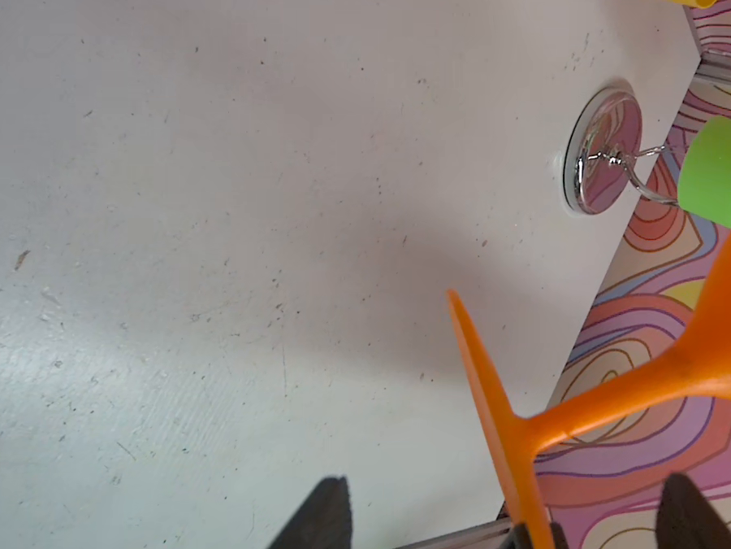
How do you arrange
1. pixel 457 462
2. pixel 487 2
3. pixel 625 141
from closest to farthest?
pixel 487 2 → pixel 625 141 → pixel 457 462

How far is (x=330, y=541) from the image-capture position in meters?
0.093

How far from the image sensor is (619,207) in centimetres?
69.8

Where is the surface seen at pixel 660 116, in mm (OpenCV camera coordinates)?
(415, -207, 682)

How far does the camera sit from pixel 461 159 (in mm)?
467

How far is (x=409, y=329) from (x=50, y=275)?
27.9cm

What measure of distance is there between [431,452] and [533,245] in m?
0.238

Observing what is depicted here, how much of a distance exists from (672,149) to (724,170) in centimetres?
44.7

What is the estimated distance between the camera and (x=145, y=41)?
0.294m

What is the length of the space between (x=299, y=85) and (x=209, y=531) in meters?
0.307

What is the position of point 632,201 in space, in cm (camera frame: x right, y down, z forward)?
(38.6, -9.7, 72.2)

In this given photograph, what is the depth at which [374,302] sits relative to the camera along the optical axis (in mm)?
470

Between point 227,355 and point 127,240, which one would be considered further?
point 227,355

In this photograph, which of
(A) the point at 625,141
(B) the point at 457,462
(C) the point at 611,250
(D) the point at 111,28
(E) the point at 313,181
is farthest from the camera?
(C) the point at 611,250

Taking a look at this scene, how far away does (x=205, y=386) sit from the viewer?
403 mm

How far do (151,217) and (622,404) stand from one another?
0.913 ft

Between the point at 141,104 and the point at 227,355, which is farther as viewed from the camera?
the point at 227,355

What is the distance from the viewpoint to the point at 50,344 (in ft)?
1.097

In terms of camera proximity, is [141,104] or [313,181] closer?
[141,104]

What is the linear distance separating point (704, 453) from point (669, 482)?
2.401 ft

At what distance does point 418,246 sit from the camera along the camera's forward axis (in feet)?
1.561

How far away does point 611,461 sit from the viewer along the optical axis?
2.468ft

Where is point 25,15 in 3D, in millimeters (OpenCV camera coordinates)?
(-142, -107, 265)
